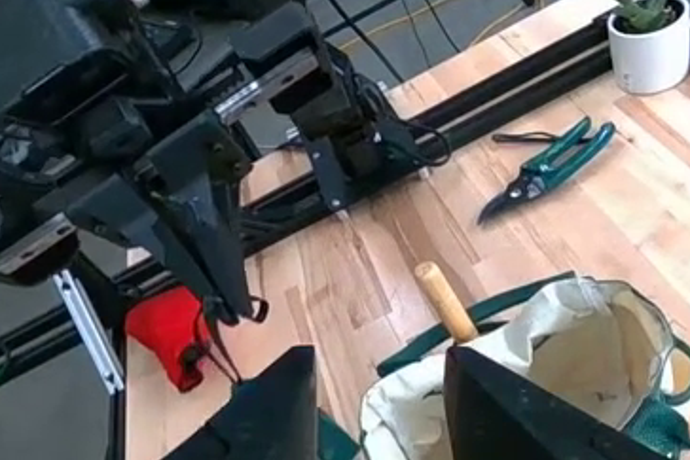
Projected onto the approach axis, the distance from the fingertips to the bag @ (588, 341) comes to 10.2 in.
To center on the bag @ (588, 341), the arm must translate right.
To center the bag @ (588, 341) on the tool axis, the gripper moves 6.1 in right and 5.2 in down.
